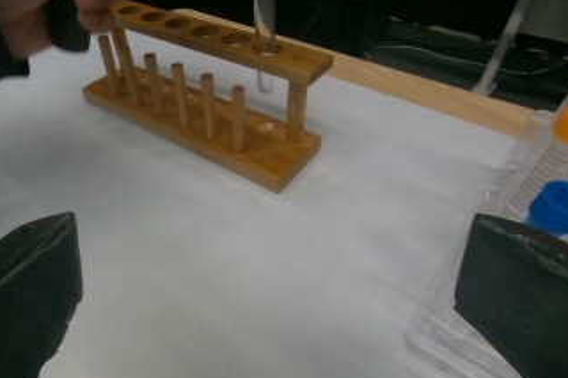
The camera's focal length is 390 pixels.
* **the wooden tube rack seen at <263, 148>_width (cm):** 10
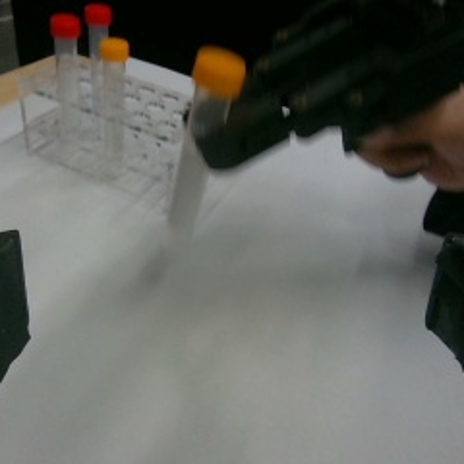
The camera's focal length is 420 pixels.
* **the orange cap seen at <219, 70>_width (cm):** 2
